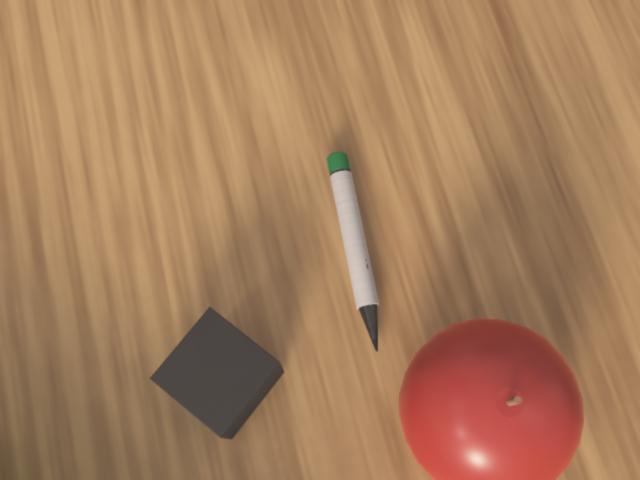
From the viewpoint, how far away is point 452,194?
12.94 inches

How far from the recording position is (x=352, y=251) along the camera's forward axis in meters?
0.310

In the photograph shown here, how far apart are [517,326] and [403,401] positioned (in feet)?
0.171

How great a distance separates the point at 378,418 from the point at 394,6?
20.9 cm

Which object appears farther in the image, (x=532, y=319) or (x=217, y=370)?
(x=532, y=319)

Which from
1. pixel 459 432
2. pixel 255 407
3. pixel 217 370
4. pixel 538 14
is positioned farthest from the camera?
pixel 538 14

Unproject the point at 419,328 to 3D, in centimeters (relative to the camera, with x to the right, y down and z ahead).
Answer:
(4.5, 4.0, 31.0)

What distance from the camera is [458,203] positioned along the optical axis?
327mm

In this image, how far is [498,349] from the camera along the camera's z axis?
0.811ft

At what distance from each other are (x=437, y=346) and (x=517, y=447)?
0.045 meters

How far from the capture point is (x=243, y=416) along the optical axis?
0.919ft

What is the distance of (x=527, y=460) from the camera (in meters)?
0.237

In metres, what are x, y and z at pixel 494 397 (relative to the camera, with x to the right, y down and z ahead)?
(0.060, 0.055, 0.238)

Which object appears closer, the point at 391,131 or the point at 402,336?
the point at 402,336

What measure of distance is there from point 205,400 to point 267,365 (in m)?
0.027

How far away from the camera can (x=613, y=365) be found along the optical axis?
0.304 m

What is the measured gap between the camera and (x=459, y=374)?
24.5cm
